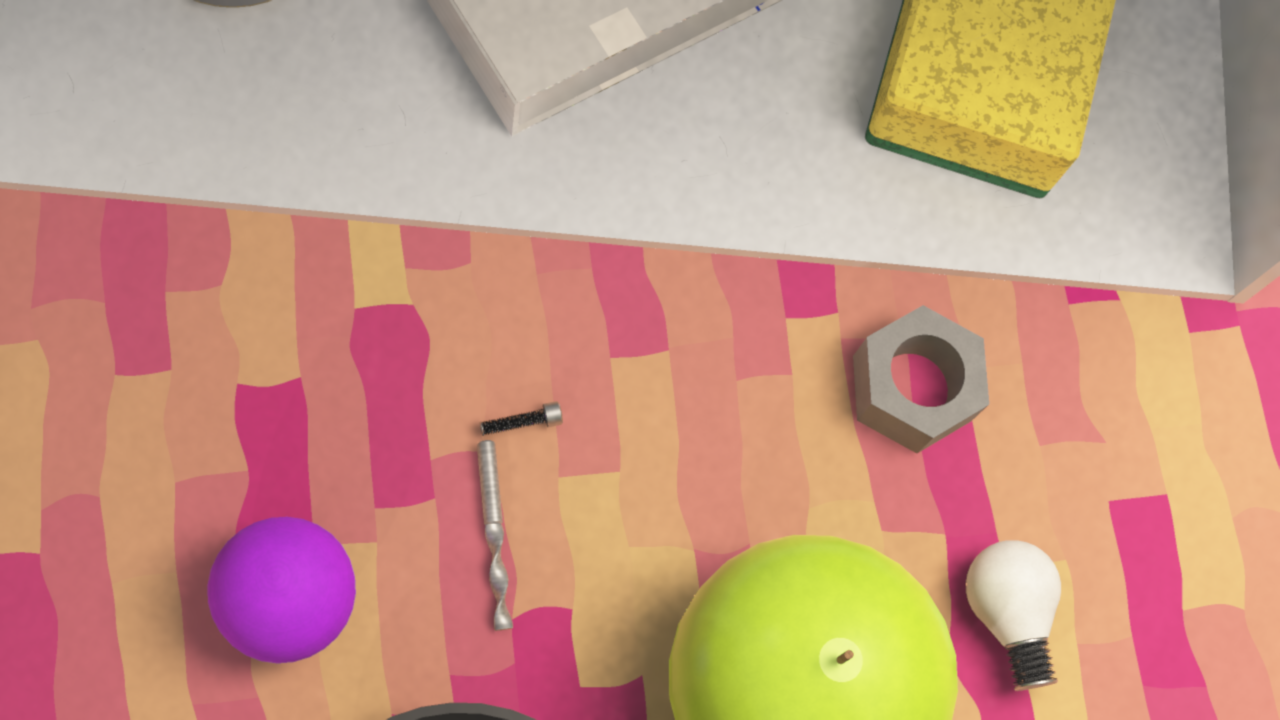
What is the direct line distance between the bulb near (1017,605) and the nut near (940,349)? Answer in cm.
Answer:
Around 9 centimetres, point to point.
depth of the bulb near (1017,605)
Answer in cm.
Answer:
The bulb near (1017,605) sits about 54 centimetres away.
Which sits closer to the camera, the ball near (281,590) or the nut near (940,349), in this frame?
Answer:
The ball is nearer the lens.
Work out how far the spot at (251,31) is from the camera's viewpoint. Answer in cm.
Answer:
59 centimetres from the camera.
